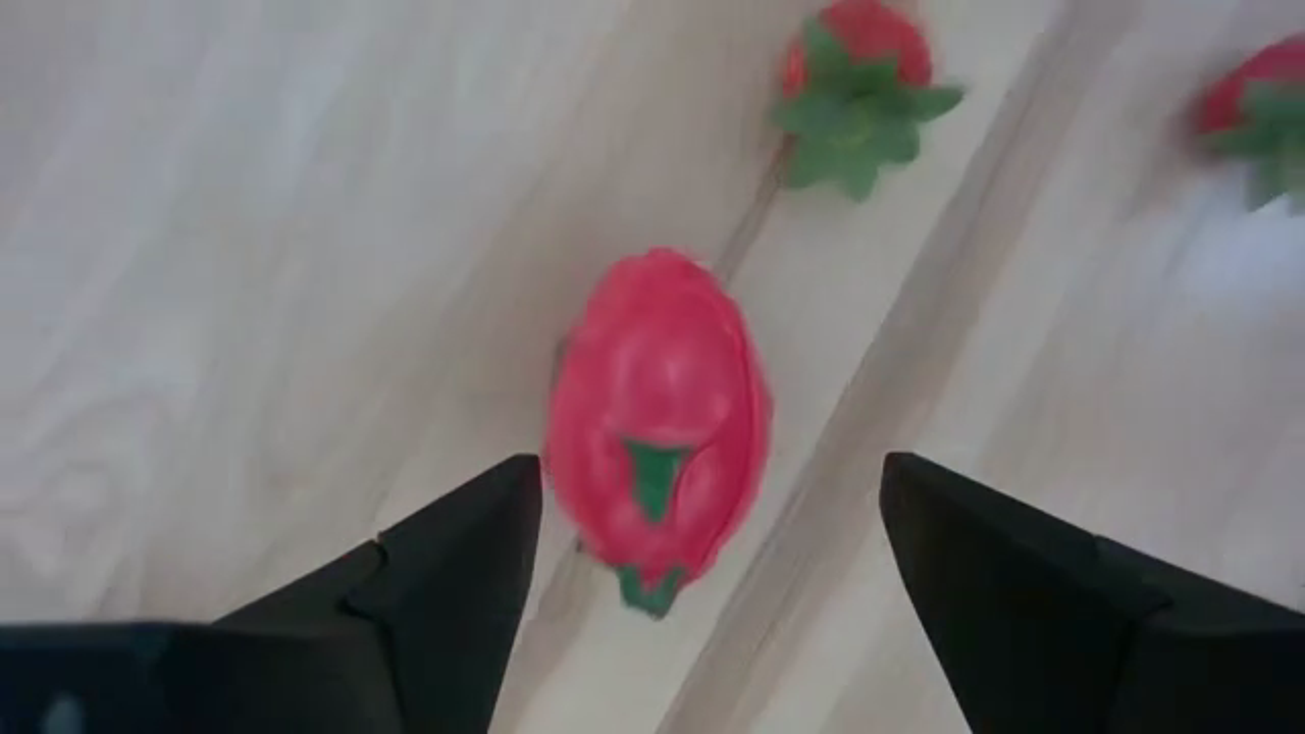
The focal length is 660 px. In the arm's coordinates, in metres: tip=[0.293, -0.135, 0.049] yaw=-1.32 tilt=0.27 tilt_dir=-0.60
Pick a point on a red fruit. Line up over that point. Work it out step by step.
Red fruit: pixel (657, 416)
Going straight down, the gripper lands at: (703, 470)
Error right in the image: about -0.008 m
Error up in the image: about 0.010 m
Image right, in the arm's axes = (cos(yaw), sin(yaw)) = (cos(-1.32), sin(-1.32)) = (0.248, -0.969)
Image up, in the arm's axes = (-sin(yaw), cos(yaw)) = (0.969, 0.248)
Move = error right * image right + error up * image up = -0.008 * (0.248, -0.969) + 0.010 * (0.969, 0.248) = (0.008, 0.010) m
Goal = tip + move = (0.293, -0.135) + (0.008, 0.010) = (0.301, -0.125) m
Length of the move = sqrt(0.008^2 + 0.010^2) = 0.013 m
Lined up before the move (within 0.02 m)? 0.013 < 0.02, so yes
